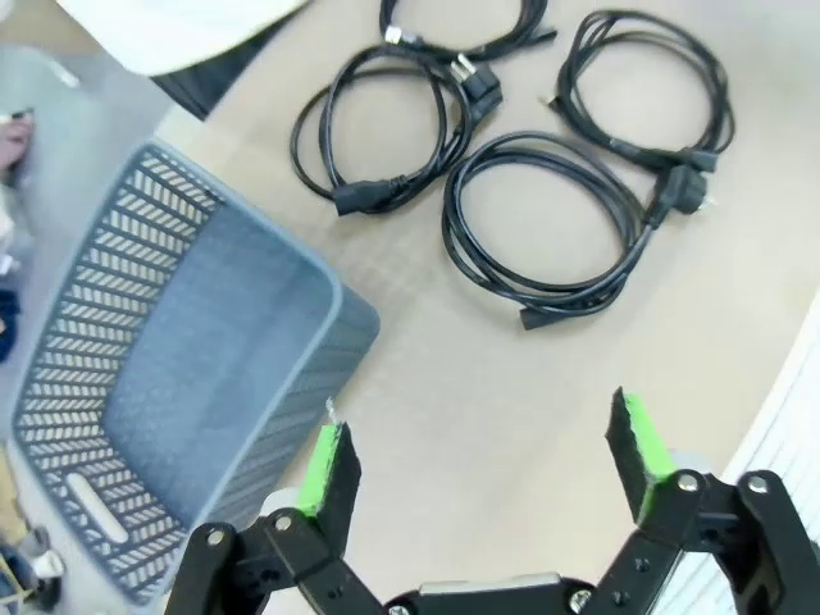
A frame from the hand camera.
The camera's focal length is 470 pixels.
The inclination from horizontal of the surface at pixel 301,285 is 1 deg.
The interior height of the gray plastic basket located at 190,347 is 12.3 cm.
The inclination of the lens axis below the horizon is 77 deg.
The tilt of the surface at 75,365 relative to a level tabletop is 87 deg.
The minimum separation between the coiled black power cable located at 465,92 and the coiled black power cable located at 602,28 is 4.4 cm.
